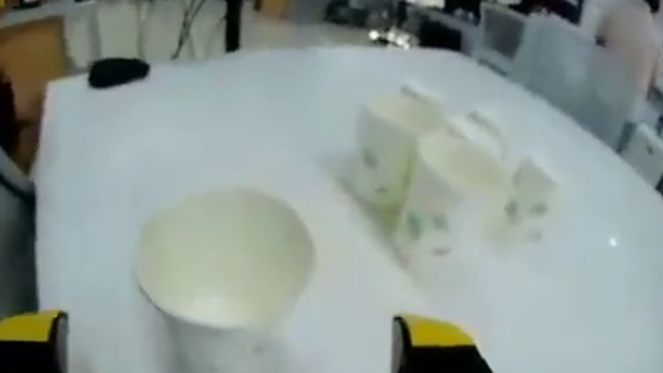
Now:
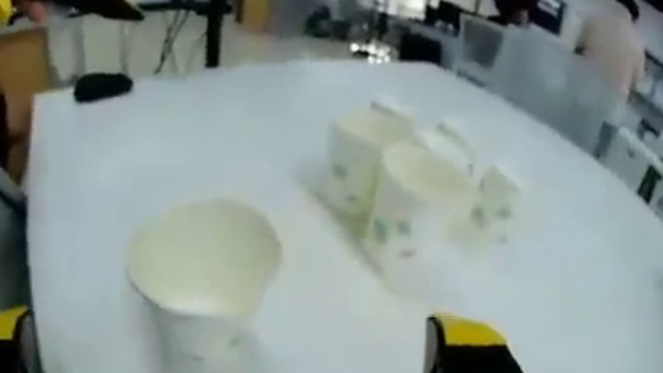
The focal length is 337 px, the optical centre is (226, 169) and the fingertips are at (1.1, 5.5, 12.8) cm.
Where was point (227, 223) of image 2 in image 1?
[247, 213]
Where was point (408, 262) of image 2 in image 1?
[443, 260]
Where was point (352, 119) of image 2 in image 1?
[383, 104]
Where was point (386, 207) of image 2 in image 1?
[420, 199]
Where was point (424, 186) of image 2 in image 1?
[460, 178]
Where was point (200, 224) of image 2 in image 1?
[218, 215]
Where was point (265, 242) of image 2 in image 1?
[291, 232]
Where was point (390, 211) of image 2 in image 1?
[426, 204]
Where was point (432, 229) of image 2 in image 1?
[469, 224]
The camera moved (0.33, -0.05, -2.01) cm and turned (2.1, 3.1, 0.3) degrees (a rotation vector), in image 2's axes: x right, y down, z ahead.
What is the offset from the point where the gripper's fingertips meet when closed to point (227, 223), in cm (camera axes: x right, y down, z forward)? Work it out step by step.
Match in image 1: (247, 213)
Lens distortion: small
With the camera's turn undone = (247, 213) rotated by (-2.1, -3.1, -0.3) degrees = (229, 225)
Disparity in x = 229 - 227 = 2 px, too small to triangulate
Depth by eye ~ 15.8 cm
Right of the camera = (x - centre x) * depth / focal length = (227 - 226) * 15.8 / 337 = 0.0 cm
Down from the camera = (y - centre y) * depth / focal length = (223 - 169) * 15.8 / 337 = 2.5 cm
Offset = (right, down, depth) - fingertips = (0.0, 2.5, 15.8) - (1.1, 5.5, 12.8) = (-1.1, -3.0, 3.0) cm
Between the fingers? no
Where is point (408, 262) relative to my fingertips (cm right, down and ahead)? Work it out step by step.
Match in image 1: (443, 260)
Lens distortion: too large to triangulate
Depth by eye ~ 22.7 cm
Right of the camera ~ 14.1 cm
Down from the camera ~ 7.2 cm
Offset = (right, down, depth) - fingertips = (14.1, 7.2, 22.7) - (1.1, 5.5, 12.8) = (13.0, 1.7, 9.9) cm
Between the fingers? no
